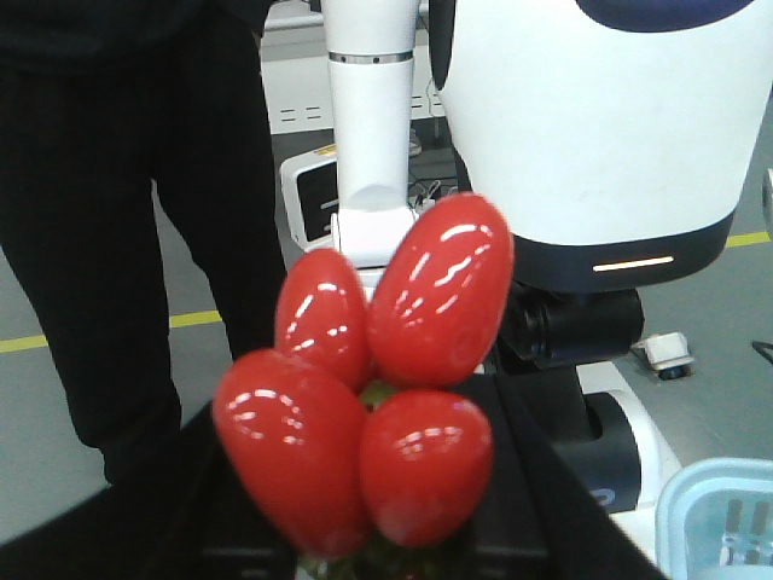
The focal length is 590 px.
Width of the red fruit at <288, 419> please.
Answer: 1.8 cm
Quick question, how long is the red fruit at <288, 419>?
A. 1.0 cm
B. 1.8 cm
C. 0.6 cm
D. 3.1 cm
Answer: D
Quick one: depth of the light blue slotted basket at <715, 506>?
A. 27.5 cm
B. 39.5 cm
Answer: B
